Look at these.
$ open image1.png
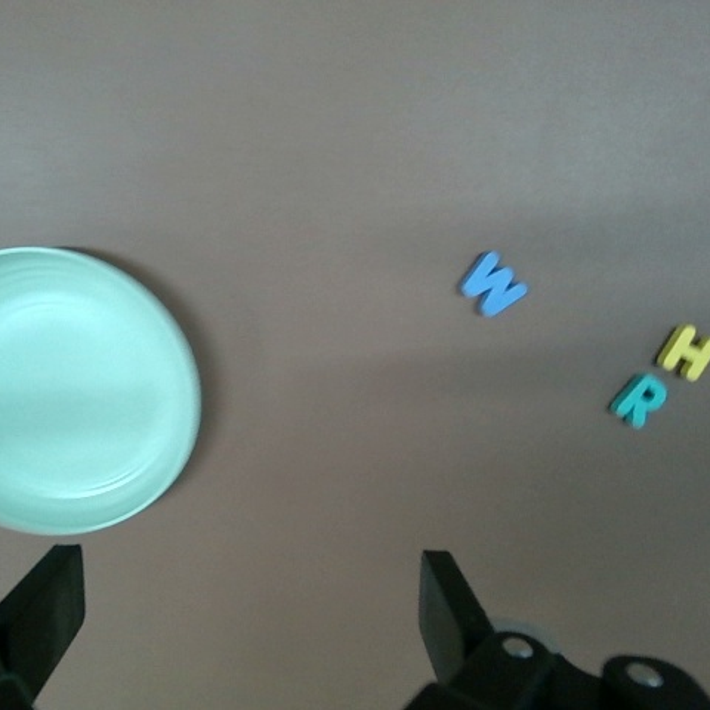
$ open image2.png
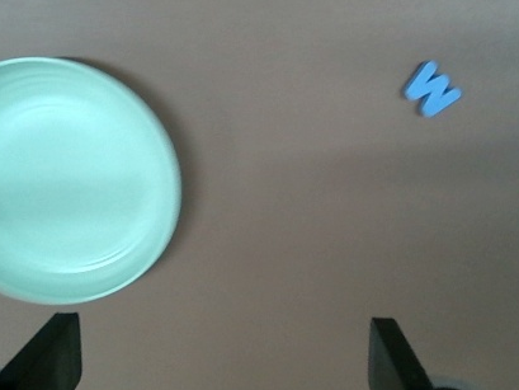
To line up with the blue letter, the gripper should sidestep right.
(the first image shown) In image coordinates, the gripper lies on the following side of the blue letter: left.
